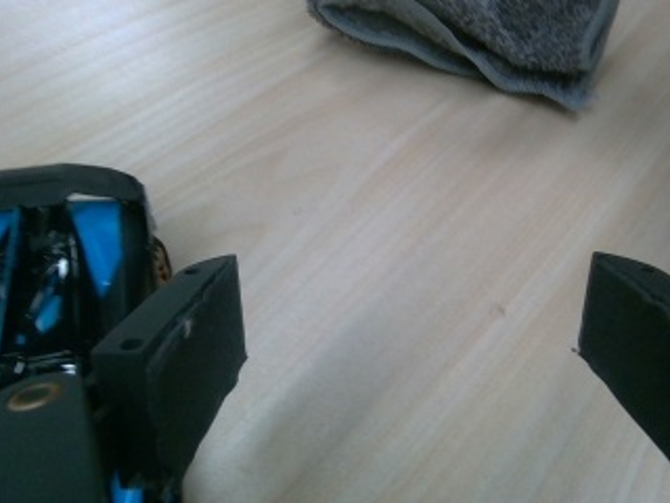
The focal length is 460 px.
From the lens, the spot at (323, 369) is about 15.4 cm away.
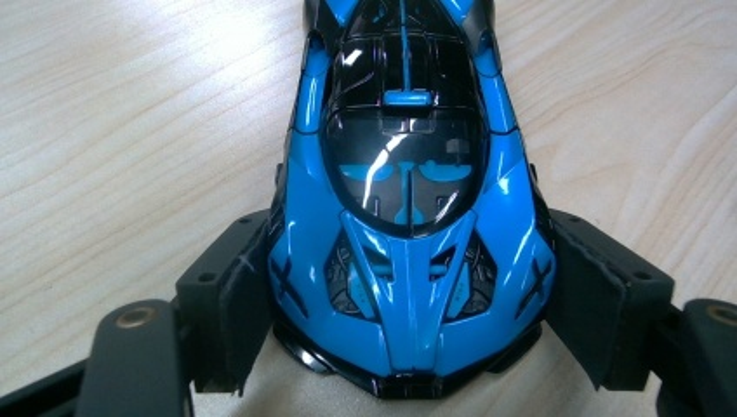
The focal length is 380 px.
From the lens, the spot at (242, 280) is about 6.9 cm away.
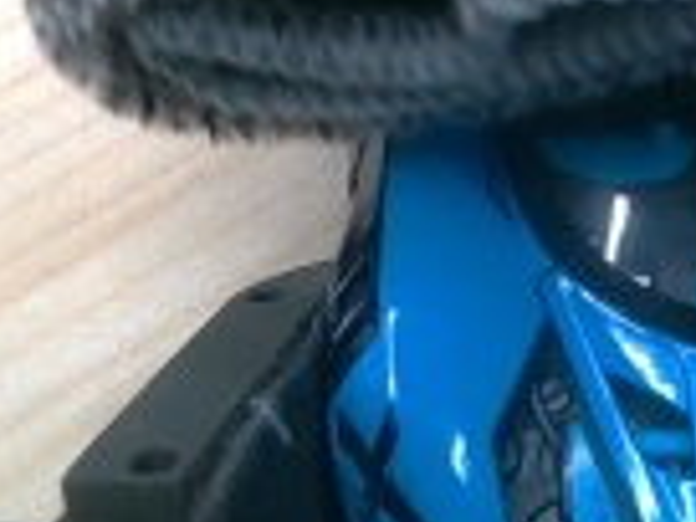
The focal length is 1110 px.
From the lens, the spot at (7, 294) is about 13.0 cm away.
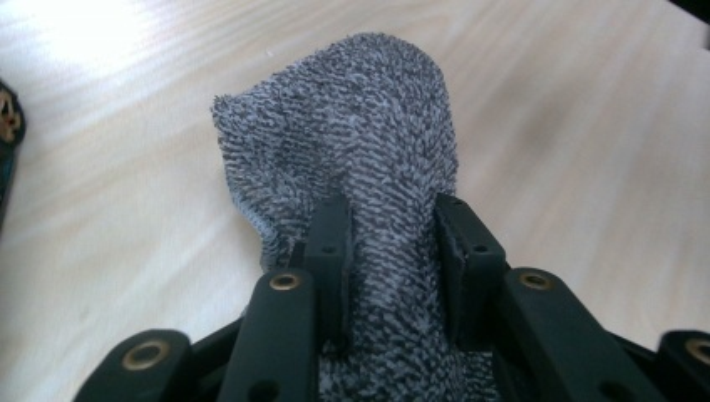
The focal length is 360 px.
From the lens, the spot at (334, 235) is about 7.2 cm away.
